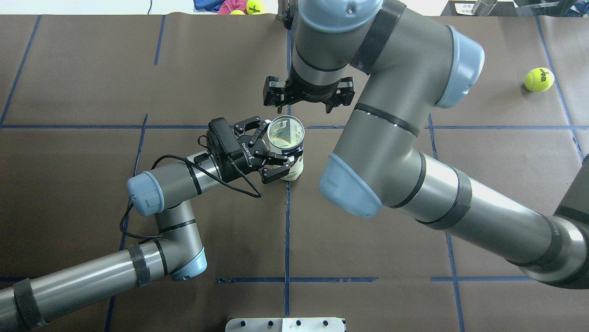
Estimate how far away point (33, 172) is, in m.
0.844
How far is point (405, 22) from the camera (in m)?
0.319
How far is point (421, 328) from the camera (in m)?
0.722
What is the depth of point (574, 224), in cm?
44.8
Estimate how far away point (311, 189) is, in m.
0.834
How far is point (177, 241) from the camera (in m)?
0.643
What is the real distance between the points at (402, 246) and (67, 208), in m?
0.844
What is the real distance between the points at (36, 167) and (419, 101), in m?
0.968
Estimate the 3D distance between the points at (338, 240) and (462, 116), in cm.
50.4
